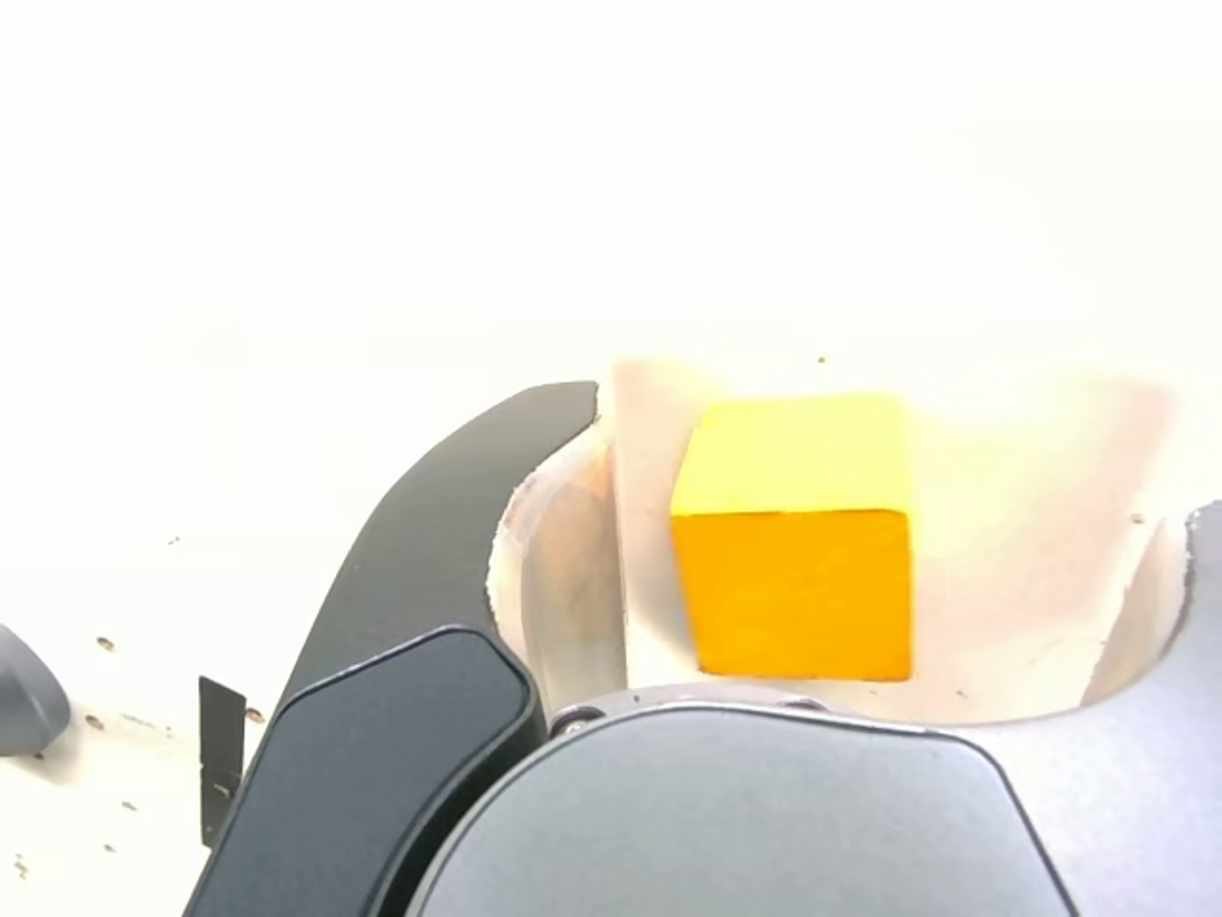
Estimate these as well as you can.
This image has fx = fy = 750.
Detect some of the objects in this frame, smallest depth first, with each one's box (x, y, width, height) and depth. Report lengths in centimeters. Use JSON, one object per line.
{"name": "yellow cube", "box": [670, 394, 243, 286], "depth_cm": 12.3}
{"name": "black tape strip", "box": [199, 676, 47, 172], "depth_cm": 29.2}

